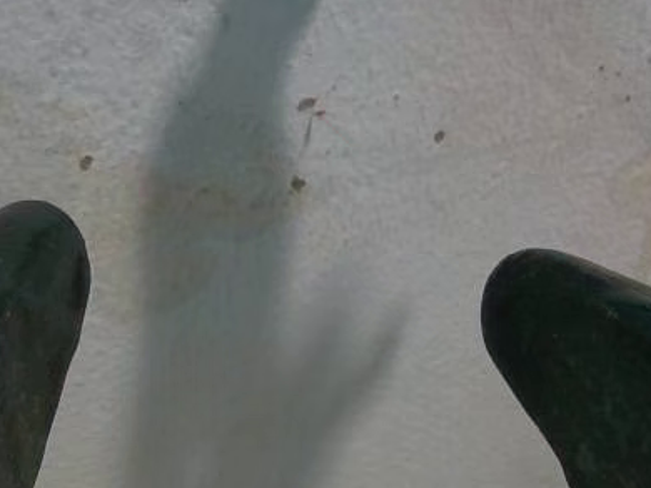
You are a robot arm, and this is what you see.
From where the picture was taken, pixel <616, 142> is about 25.3 centimetres away.
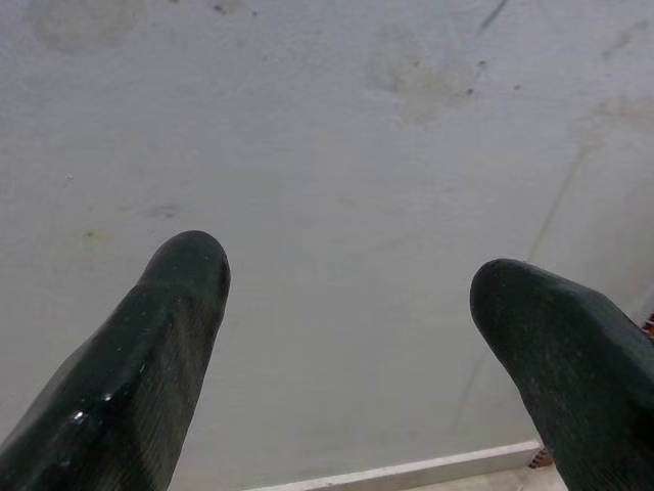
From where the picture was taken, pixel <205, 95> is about 36.1 centimetres away.
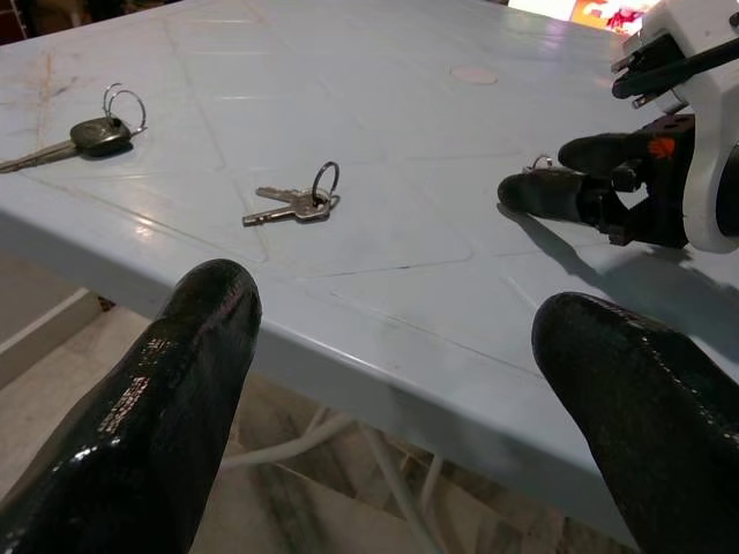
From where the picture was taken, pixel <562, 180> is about 25.6 centimetres away.
